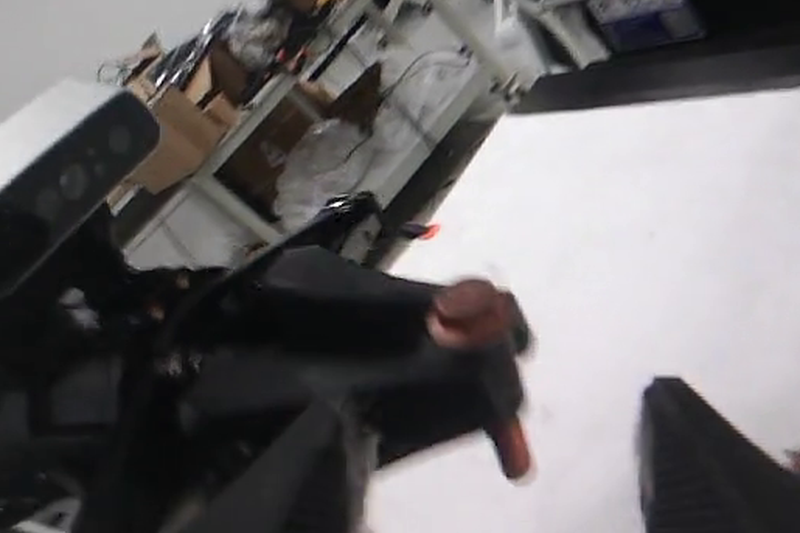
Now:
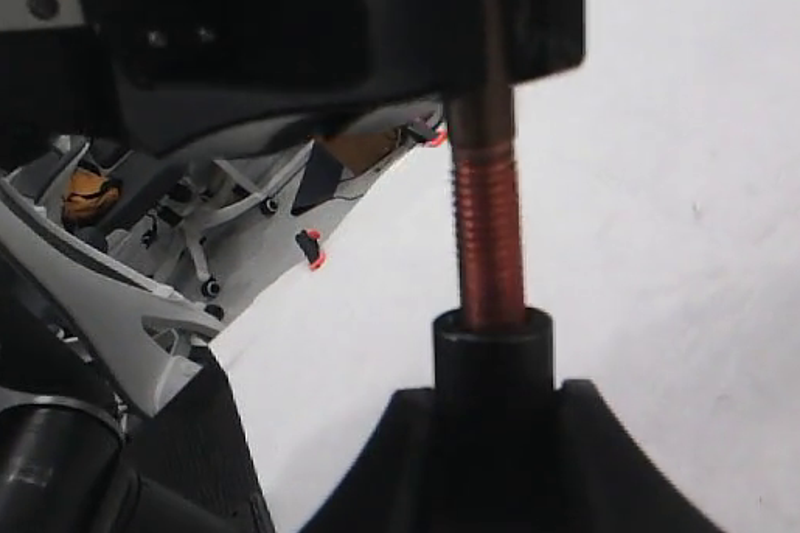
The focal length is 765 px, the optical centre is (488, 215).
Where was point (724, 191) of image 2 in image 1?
[572, 392]
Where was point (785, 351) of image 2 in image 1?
out of view
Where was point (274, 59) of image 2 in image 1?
moved
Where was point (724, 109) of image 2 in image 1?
[566, 312]
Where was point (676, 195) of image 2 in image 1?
[536, 398]
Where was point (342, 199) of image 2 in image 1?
hidden
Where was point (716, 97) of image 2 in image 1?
[559, 300]
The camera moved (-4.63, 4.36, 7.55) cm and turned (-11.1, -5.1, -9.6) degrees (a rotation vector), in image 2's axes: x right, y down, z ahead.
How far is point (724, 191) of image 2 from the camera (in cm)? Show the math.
Same point in image 1: (572, 392)
Lens distortion: small
Corrected for the turn = (572, 392) rotated by (11.1, 5.1, 9.6) degrees = (620, 259)
Parallax in x = 620 - 724 = -104 px
Pixels from centre = 620 - 488 = 132 px
Depth = (focal length * move right - pixels from centre * move ahead) / parallax = (765 * (-4.63) - 132 * 7.55) / (-104) = (-3541.95 - 996.6) / (-104) = -4538.55 / (-104) = 43.6 cm
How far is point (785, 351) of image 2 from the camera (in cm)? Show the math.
Same point in image 1: out of view, so can't triangulate
Depth by eye ≈ 34.6 cm
